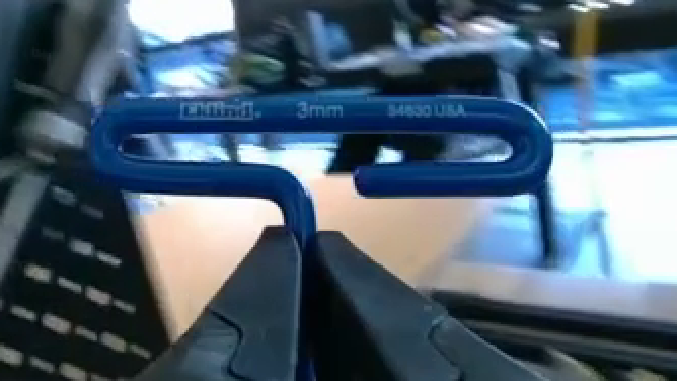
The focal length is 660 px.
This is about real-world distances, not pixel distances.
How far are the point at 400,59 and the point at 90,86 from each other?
193.1 cm

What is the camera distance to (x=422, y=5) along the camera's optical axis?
2.530 m

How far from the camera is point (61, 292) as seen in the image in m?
0.283

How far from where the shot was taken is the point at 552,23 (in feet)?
3.157

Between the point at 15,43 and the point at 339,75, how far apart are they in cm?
207.3

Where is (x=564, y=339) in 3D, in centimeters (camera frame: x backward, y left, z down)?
(-69.5, -21.6, 14.4)

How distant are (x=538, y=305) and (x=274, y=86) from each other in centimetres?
198.8

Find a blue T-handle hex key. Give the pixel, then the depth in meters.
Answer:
(323,116), 0.112 meters

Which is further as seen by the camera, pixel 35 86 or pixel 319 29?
pixel 319 29

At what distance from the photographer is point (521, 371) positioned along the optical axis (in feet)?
0.217

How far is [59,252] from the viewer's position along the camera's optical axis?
28.3 cm

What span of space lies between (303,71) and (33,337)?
7.226ft

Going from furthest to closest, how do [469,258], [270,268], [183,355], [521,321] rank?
[469,258] → [521,321] → [270,268] → [183,355]

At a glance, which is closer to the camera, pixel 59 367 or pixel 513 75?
pixel 59 367

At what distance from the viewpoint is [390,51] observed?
2288 millimetres

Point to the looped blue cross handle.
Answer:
(183, 138)

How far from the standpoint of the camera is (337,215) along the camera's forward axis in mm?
1188

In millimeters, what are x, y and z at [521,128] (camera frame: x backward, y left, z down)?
(-116, -30, -11)

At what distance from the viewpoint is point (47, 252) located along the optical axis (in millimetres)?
277
